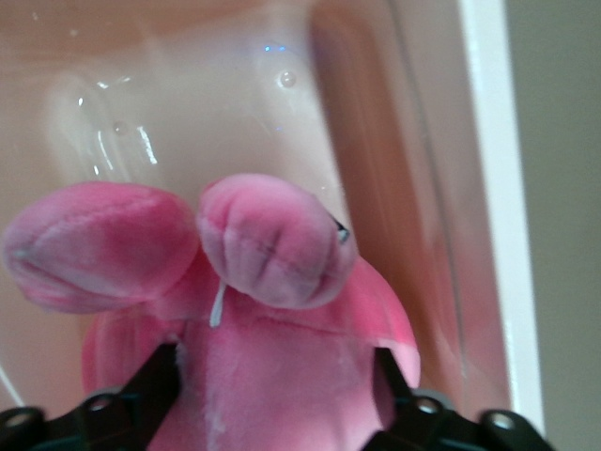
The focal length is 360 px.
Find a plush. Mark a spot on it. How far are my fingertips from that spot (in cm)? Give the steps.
Where the fingertips would meet: at (278, 359), depth ≈ 16.4 cm
Plush: at (264, 293), depth ≈ 13.2 cm
Ahead = object depth - fingertip depth = 13.2 - 16.4 = -3.2 cm
Right of the fingertips ≈ -0.3 cm
Down from the fingertips ≈ -3.6 cm
Total distance = √(ahead² + right² + down²) = √((-3.2)² + (-0.3)² + (-3.6)²) = 4.8 cm
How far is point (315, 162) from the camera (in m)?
0.243
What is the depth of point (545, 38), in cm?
22.5
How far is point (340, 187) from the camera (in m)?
0.248
